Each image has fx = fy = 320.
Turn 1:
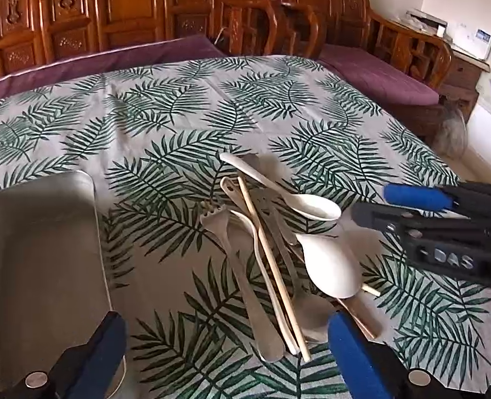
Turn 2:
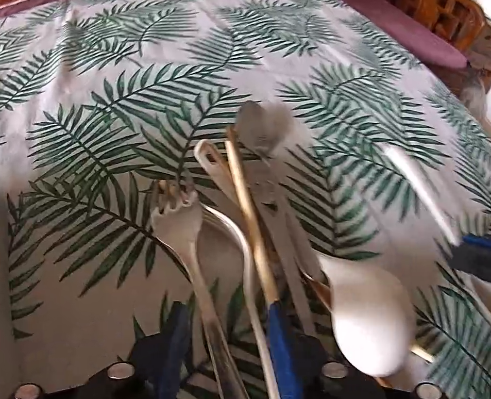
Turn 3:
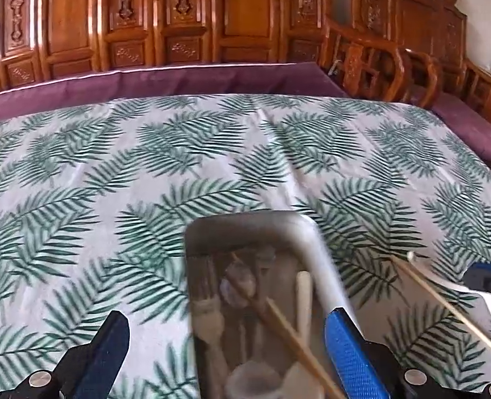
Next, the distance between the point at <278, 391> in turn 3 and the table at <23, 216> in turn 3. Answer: 0.36 metres
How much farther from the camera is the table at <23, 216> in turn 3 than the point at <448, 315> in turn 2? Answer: 0.17 metres
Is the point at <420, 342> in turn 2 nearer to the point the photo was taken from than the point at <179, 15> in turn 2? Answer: yes
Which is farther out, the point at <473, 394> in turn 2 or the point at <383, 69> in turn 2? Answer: the point at <383, 69> in turn 2
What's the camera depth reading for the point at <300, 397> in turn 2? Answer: 0.06 metres
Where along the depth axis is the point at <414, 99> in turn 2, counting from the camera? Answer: 0.33 metres
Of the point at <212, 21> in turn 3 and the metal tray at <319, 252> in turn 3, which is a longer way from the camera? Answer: the point at <212, 21> in turn 3
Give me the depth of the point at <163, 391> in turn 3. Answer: 0.21 metres
